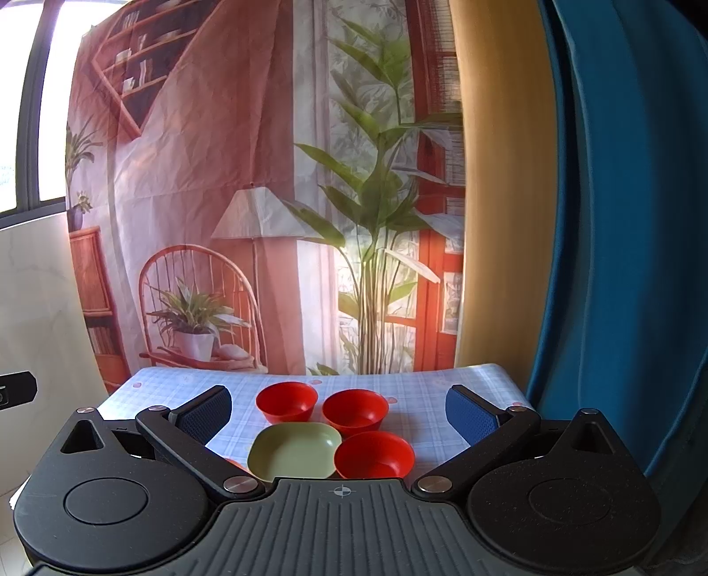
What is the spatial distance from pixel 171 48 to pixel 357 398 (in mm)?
1057

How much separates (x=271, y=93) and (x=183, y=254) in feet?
1.58

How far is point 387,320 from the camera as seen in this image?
2.611 feet

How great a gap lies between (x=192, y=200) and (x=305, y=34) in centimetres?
51.7

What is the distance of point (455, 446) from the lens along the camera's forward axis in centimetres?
50.4

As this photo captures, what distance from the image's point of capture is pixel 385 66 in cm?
60.6

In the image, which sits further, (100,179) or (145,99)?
(100,179)

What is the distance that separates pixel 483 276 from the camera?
0.79 m

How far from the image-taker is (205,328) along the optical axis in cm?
88.4

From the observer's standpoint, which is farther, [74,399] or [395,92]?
[74,399]

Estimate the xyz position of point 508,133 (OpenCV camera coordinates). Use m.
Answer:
(0.419, -0.443, 0.669)

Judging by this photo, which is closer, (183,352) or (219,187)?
(219,187)

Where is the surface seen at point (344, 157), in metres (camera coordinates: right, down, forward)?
(0.007, -0.342, 0.691)

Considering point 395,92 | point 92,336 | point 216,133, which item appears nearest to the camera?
point 395,92

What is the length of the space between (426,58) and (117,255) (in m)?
1.03

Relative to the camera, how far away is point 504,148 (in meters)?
0.69

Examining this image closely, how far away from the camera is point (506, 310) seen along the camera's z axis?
812 millimetres

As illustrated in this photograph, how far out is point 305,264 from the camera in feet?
2.57

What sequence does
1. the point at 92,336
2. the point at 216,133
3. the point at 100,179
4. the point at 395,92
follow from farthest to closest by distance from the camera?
the point at 92,336 → the point at 100,179 → the point at 216,133 → the point at 395,92

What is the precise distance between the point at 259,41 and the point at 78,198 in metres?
0.78

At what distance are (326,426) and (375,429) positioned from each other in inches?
3.32

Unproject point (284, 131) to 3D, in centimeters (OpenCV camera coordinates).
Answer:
(-13.4, -41.5, 68.7)

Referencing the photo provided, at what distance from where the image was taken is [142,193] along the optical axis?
2.581 ft
